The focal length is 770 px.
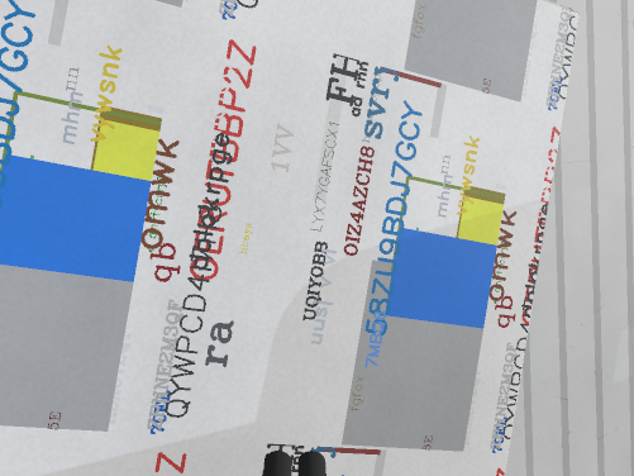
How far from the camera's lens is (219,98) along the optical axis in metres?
0.136

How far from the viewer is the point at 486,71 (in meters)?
0.159

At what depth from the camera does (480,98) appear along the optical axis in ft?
0.521

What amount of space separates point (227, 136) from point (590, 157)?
17.6cm

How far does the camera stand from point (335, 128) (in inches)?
5.74

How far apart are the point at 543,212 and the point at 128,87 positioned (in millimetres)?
92

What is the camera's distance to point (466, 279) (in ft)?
0.526

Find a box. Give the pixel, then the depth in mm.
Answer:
(204, 234), 136 mm

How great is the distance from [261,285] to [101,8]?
5.6 centimetres

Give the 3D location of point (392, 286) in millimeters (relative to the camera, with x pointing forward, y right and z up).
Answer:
(153, 15, -10)

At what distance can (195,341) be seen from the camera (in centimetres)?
13.7

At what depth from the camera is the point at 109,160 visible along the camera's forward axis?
129mm

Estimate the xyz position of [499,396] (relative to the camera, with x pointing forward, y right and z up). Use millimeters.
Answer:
(166, 39, -34)

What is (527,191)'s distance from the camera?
165 millimetres
